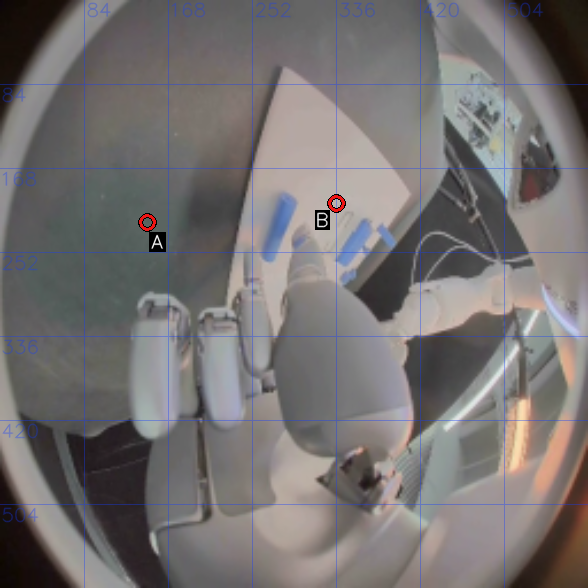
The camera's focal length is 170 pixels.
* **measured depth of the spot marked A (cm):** 7
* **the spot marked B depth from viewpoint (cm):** 17
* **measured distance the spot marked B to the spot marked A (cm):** 17
